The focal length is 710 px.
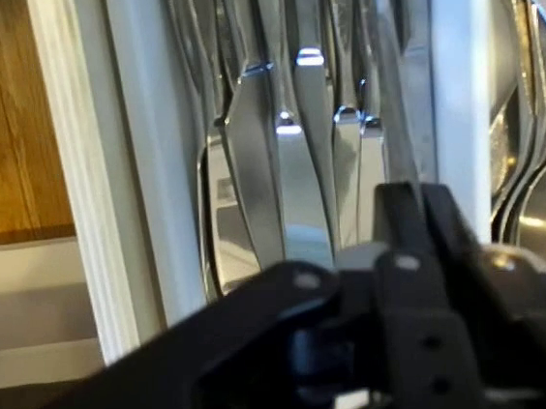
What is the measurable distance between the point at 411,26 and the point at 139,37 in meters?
0.103

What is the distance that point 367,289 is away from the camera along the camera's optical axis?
127 millimetres

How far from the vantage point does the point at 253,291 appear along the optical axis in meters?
0.117

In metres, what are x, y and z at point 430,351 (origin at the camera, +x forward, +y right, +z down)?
(0.096, 0.021, 0.019)

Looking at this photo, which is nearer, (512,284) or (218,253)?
(512,284)

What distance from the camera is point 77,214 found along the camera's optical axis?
206 mm

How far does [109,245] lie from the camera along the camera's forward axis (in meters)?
0.210

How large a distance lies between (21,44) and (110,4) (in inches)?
32.11

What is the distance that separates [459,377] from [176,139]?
18.7 centimetres

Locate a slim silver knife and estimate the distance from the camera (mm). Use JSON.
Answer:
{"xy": [390, 69], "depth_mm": 268}

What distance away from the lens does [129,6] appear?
0.733 ft

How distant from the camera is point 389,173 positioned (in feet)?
0.934

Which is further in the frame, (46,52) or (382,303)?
(46,52)

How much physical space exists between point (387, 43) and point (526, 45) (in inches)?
2.13

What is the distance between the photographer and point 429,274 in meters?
0.124

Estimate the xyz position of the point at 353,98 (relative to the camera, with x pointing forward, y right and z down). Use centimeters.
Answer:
(27.4, 3.1, -4.2)

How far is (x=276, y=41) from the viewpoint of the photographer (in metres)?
0.261

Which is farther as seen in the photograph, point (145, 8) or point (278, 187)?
point (278, 187)
